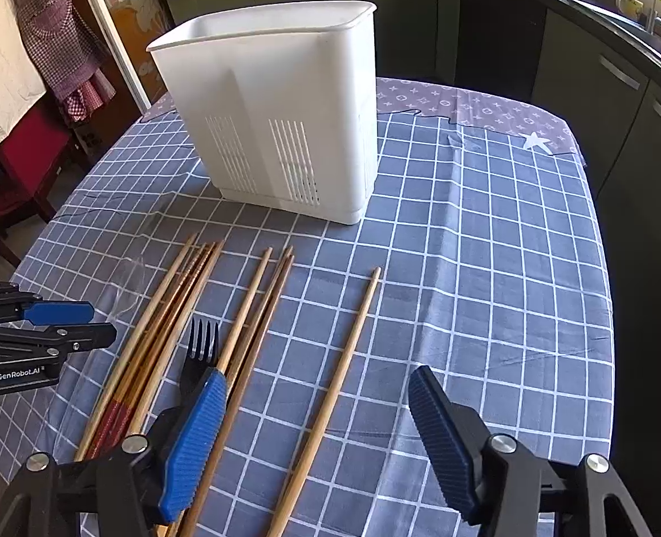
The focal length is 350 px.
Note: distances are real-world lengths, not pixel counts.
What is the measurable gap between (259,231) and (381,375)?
5.80 inches

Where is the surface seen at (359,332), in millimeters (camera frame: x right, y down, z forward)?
(18, 39, 217)

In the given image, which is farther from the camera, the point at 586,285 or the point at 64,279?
the point at 64,279

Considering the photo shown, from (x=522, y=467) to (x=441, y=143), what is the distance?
30.9 centimetres

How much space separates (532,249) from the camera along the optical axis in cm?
23.9

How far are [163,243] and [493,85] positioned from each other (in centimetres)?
128.6

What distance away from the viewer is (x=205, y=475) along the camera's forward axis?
174mm

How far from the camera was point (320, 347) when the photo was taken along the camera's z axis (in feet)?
0.71

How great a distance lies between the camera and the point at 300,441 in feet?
0.60

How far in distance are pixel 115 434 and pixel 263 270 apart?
0.16 m

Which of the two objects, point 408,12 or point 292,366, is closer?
point 292,366

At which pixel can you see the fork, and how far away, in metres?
(198,353), 0.216 metres

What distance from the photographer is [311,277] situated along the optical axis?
24.5 cm

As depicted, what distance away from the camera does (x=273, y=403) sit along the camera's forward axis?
0.20 meters

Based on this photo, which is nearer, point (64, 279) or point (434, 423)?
point (434, 423)

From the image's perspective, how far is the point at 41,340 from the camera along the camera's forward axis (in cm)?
13.9

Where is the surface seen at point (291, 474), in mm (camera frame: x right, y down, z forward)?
(-21, 116, 174)

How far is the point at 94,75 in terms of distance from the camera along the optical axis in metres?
0.93

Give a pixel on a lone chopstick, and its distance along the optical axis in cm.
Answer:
[320, 426], 18.5 cm
